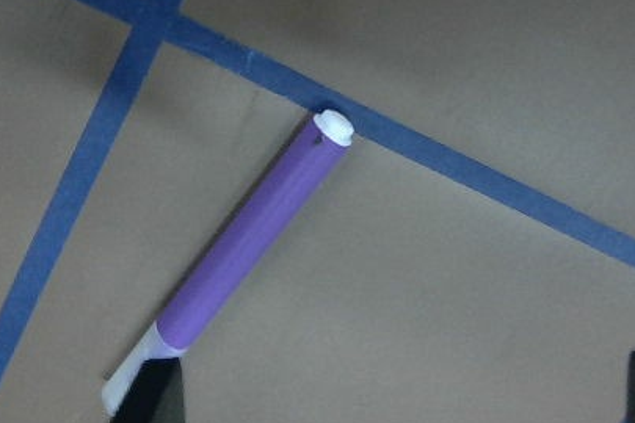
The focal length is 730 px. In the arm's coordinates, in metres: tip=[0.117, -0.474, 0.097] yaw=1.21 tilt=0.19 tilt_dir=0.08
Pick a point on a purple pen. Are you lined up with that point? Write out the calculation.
Purple pen: pixel (320, 141)
Going straight down, the gripper lands at: (358, 196)
Offset right in the image ≈ -0.013 m
Offset up in the image ≈ 0.026 m
Image right, in the arm's axes = (cos(yaw), sin(yaw)) = (cos(1.21), sin(1.21)) = (0.353, 0.936)
Image up, in the arm's axes = (-sin(yaw), cos(yaw)) = (-0.936, 0.353)
Move = offset right × image right + offset up × image up = -0.013 × (0.353, 0.936) + 0.026 × (-0.936, 0.353) = (-0.029, -0.003) m
New position = tip + move = (0.117, -0.474) + (-0.029, -0.003) = (0.088, -0.477) m
Distance to move = √((-0.029)² + (-0.003)²) = 0.029 m
Lined up (within 0.02 m)? 0.029 ≥ 0.02, so no
